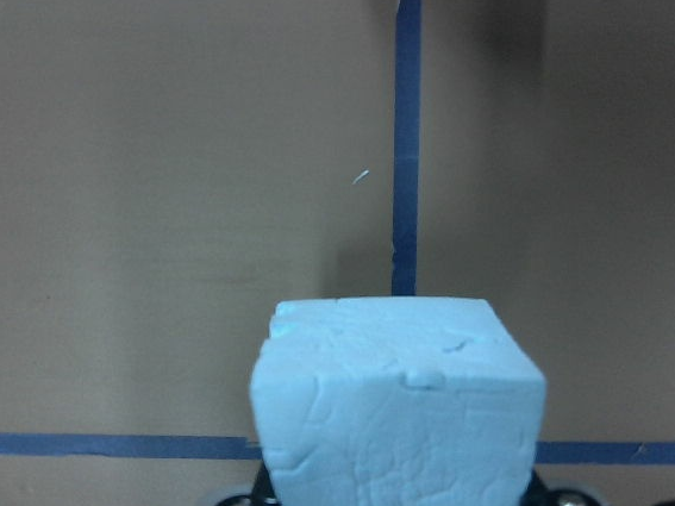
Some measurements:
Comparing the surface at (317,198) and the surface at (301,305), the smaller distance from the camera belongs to the surface at (301,305).
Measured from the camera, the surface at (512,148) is 21.8 cm away.
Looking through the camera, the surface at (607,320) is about 22.5 cm away.
